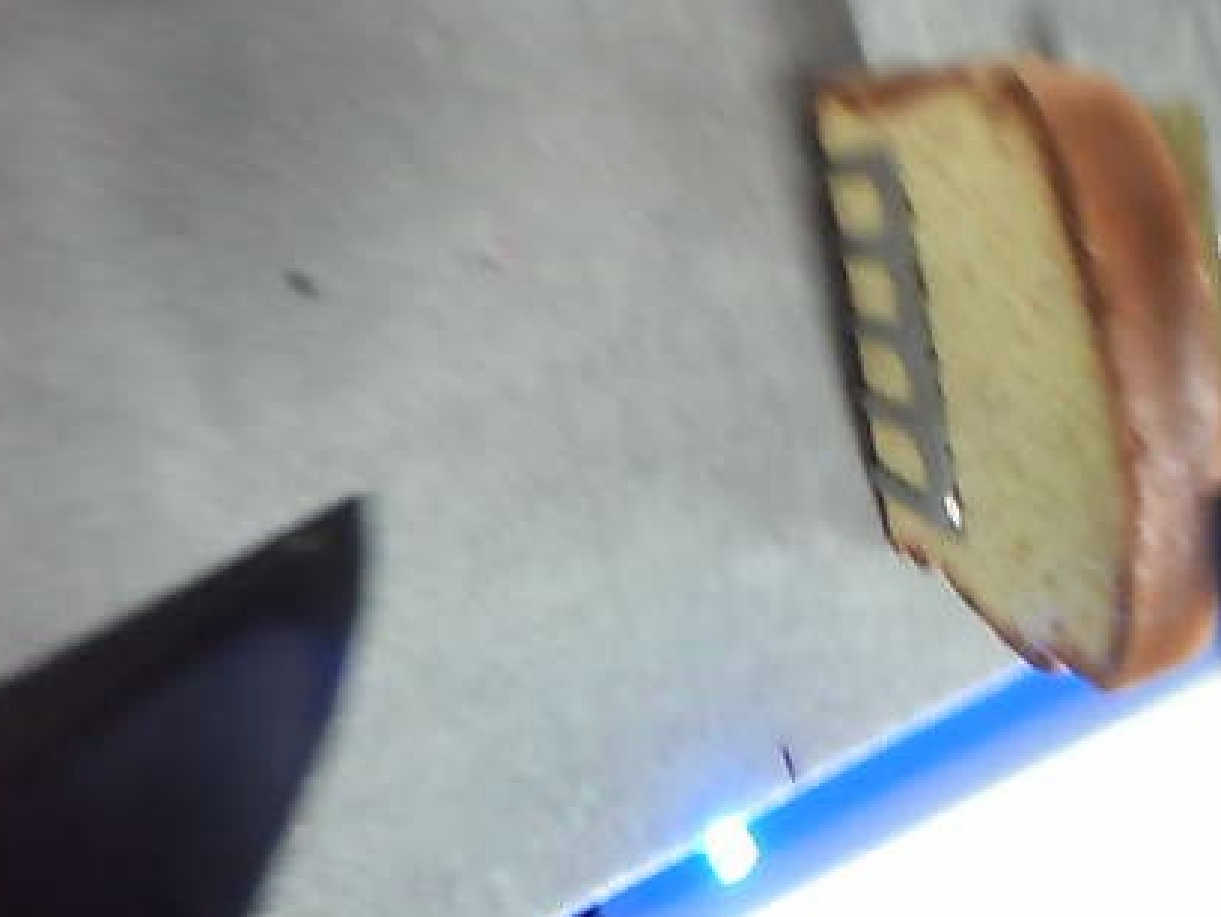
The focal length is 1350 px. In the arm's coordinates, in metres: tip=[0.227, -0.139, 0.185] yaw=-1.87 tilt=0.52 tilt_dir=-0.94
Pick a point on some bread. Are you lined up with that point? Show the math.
Bread: pixel (1025, 364)
Going straight down, the gripper lands at: (537, 423)
Gap right in the picture ≈ 0.074 m
Gap up in the picture ≈ 0.014 m
Picture right, in the arm's axes = (cos(yaw), sin(yaw)) = (cos(-1.87), sin(-1.87)) = (-0.295, -0.956)
Picture up, in the arm's axes = (-sin(yaw), cos(yaw)) = (0.956, -0.295)
Move = gap right × picture right + gap up × picture up = 0.074 × (-0.295, -0.956) + 0.014 × (0.956, -0.295) = (-0.008, -0.075) m
New position = tip + move = (0.227, -0.139) + (-0.008, -0.075) = (0.219, -0.214) m
Length of the move = √((-0.008)² + (-0.075)²) = 0.075 m
Lined up (within 0.02 m)? 0.075 ≥ 0.02, so no
